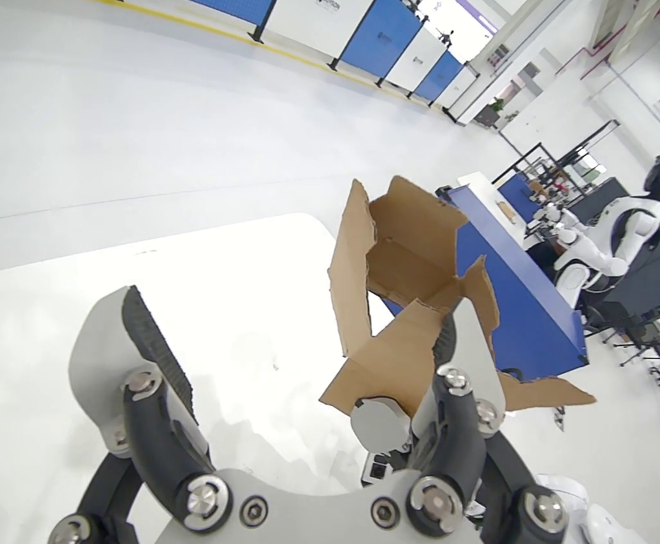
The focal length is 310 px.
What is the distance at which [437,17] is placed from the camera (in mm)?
5156

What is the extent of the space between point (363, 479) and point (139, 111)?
1.958 metres

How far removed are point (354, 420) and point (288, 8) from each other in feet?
13.418

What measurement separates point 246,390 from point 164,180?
1387 mm

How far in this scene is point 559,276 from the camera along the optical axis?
2085 mm

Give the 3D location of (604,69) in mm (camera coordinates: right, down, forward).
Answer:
(5335, -3960, 5949)

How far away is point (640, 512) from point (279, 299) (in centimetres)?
417.1

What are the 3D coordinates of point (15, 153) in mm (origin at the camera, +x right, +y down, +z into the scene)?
(-1168, -450, 1066)

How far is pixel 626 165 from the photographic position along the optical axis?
5639 millimetres

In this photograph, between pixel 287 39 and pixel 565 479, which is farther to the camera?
pixel 287 39

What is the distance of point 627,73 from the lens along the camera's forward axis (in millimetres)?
5751

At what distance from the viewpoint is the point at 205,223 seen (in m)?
1.430

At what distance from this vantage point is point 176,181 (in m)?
1.470

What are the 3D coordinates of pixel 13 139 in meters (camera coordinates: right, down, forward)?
(-1.204, -0.513, 1.090)

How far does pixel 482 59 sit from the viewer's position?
5.743 m

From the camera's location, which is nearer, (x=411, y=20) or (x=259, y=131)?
(x=259, y=131)

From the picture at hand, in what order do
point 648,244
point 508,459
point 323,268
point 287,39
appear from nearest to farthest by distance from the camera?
1. point 508,459
2. point 323,268
3. point 648,244
4. point 287,39

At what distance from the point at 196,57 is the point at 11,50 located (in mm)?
1213

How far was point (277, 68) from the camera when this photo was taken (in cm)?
309.2

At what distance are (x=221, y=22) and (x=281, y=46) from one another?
2.690 feet

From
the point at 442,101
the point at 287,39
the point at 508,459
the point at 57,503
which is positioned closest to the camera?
the point at 508,459

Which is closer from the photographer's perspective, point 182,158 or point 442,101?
point 182,158

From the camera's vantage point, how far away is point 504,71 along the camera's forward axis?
557.0 centimetres
